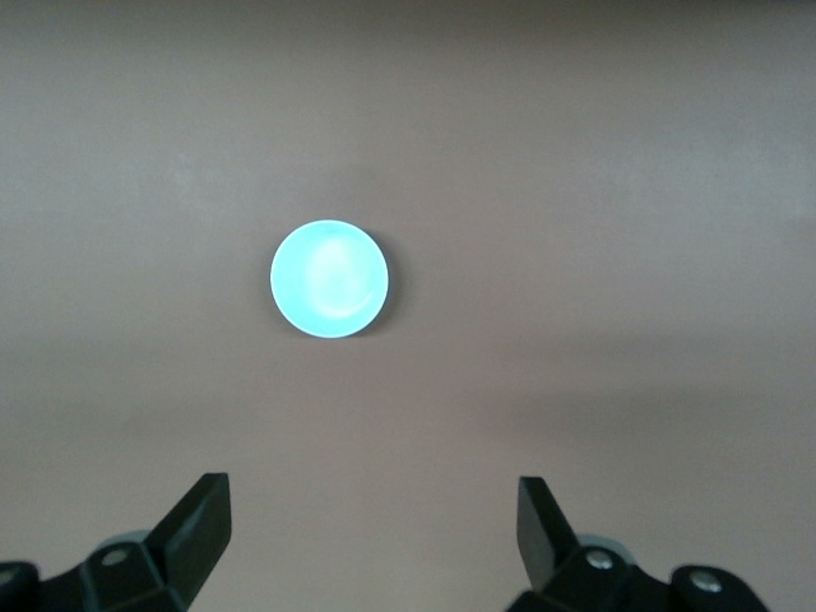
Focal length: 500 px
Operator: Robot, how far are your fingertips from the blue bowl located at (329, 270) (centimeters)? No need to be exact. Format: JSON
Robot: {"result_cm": 40}
